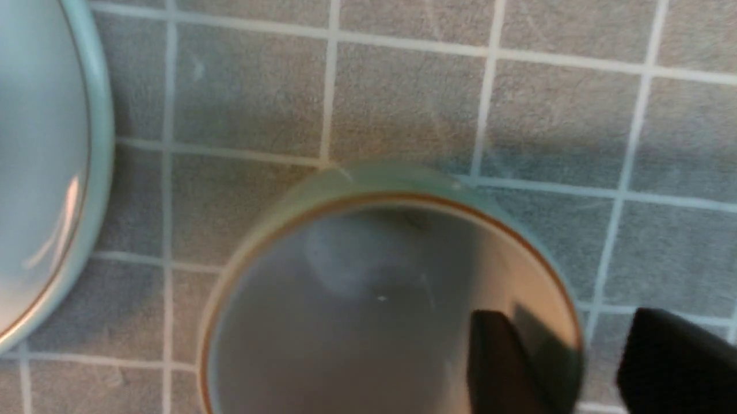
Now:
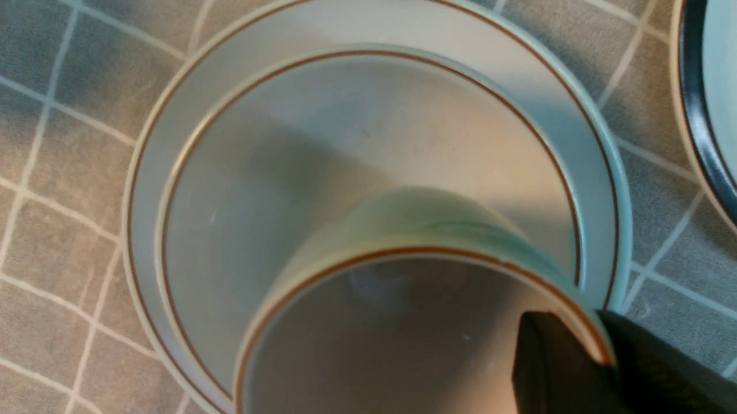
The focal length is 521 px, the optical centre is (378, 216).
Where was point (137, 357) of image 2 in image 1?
out of view
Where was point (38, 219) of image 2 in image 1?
out of view
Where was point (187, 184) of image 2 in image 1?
out of view
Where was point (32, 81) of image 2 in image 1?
out of view
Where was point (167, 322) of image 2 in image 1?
out of view
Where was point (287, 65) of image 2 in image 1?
out of view
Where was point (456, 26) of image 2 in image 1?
out of view
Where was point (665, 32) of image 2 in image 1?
out of view
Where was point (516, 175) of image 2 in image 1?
out of view
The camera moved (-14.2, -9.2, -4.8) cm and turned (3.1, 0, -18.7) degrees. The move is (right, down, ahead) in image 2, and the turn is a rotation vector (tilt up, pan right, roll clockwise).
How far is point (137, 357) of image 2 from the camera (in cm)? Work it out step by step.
In image 1: out of view, so can't triangulate
Depth by eye: about 22.3 cm
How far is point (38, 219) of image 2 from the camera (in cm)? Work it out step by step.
In image 1: out of view, so can't triangulate
Depth by eye: about 21.4 cm
